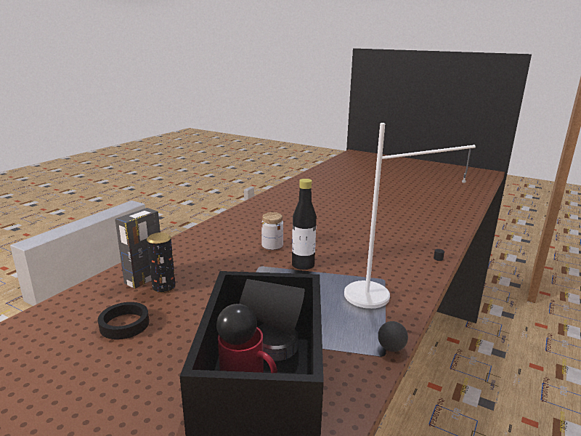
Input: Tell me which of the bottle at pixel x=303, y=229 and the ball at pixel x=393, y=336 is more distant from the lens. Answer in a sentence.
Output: Comparing how far the bottle at pixel x=303, y=229 and the ball at pixel x=393, y=336 are from the camera, the farther is the bottle.
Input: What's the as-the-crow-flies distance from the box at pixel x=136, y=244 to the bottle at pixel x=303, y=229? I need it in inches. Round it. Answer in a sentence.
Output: The actual distance between the box at pixel x=136, y=244 and the bottle at pixel x=303, y=229 is close to 16 inches.
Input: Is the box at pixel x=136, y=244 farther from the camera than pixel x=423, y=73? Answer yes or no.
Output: no
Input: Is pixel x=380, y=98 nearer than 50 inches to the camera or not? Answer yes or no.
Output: no
